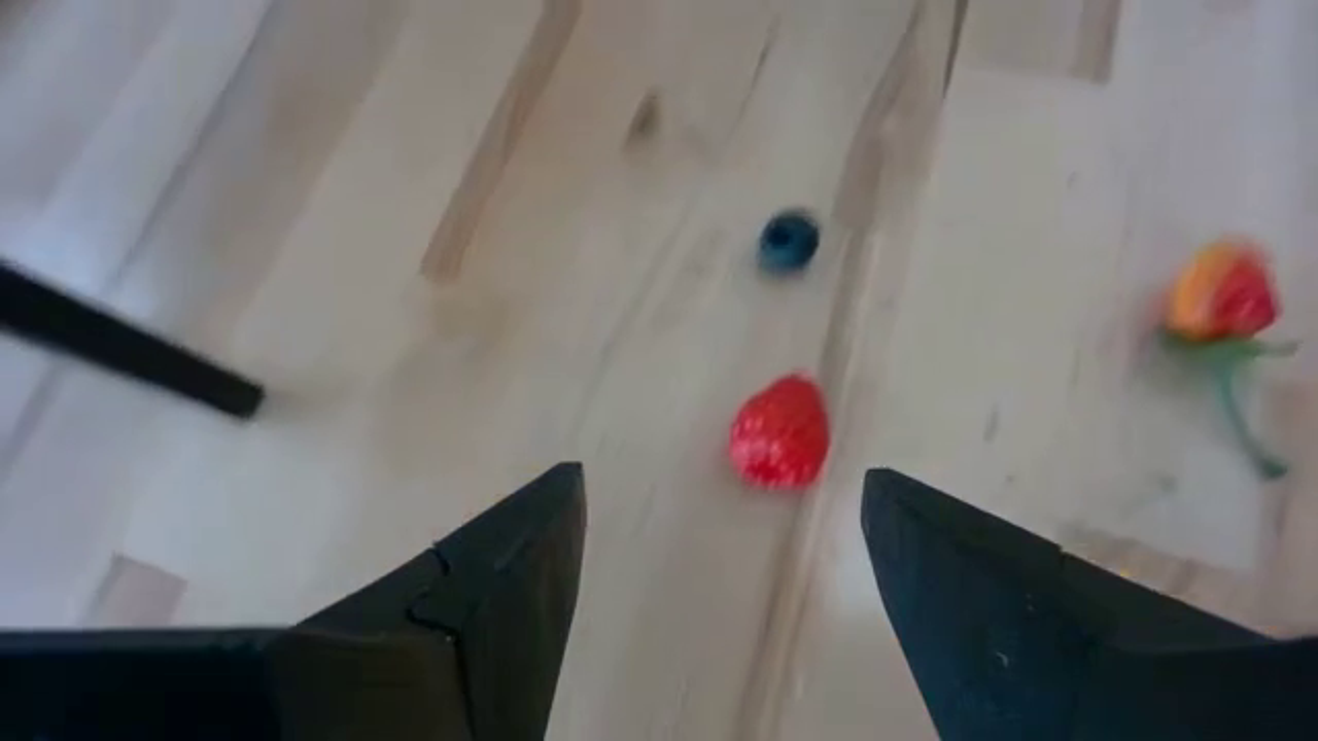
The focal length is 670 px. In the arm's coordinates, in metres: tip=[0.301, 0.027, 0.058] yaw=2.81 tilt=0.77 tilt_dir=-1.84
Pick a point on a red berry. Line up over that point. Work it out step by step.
Red berry: at (781, 435)
Going straight down, the gripper lands at: (722, 548)
Gap right in the picture: about 0.014 m
Gap up in the picture: about 0.022 m
Picture right, in the arm's axes = (cos(yaw), sin(yaw)) = (cos(2.81), sin(2.81)) = (-0.946, 0.326)
Picture up, in the arm's axes = (-sin(yaw), cos(yaw)) = (-0.326, -0.946)
Move = gap right * picture right + gap up * picture up = 0.014 * (-0.946, 0.326) + 0.022 * (-0.326, -0.946) = (-0.020, -0.016) m
Target = tip + move = (0.301, 0.027) + (-0.020, -0.016) = (0.281, 0.011) m
Distance to move = sqrt((-0.020)^2 + (-0.016)^2) = 0.026 m
Lined up already (within 0.02 m)? 0.026 >= 0.02, so no
